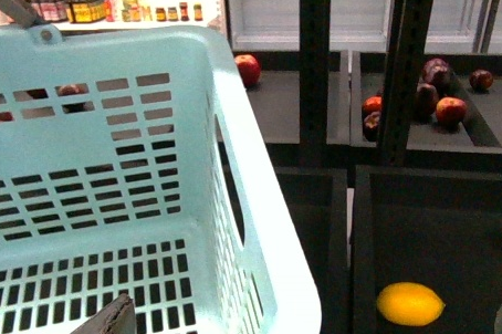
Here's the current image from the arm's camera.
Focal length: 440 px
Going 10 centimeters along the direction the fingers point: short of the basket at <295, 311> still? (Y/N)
N.
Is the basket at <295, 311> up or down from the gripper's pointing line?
Down.
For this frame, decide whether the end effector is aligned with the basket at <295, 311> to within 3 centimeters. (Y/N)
N.
